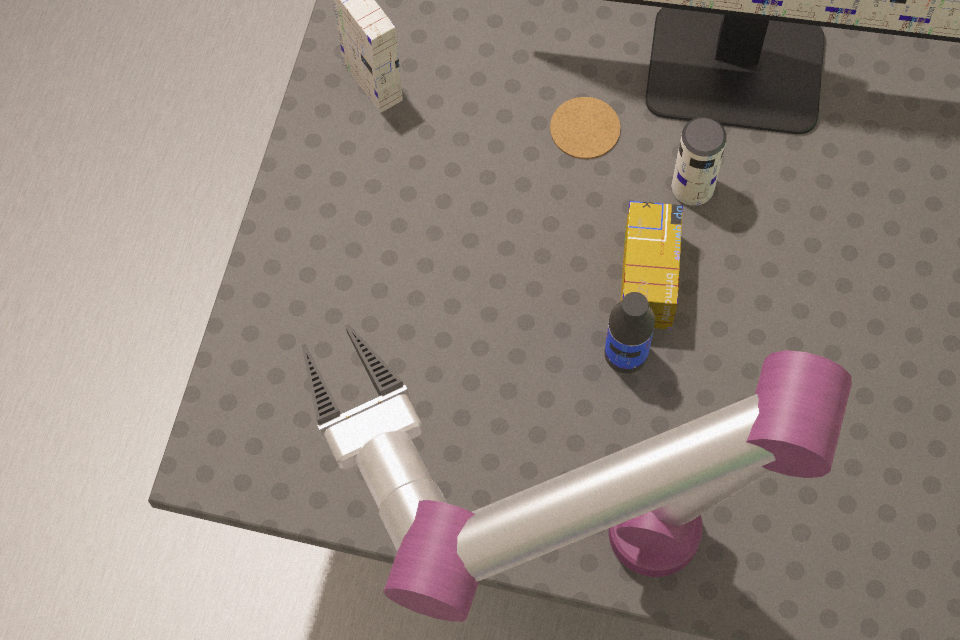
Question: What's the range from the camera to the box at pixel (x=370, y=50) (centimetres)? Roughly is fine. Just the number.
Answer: 201

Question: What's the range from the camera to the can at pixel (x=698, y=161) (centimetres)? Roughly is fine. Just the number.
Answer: 197

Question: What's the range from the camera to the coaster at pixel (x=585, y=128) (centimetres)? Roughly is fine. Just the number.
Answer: 212

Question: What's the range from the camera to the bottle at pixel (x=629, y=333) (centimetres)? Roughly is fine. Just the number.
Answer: 189

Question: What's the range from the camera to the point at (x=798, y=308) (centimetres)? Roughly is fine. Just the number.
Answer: 202

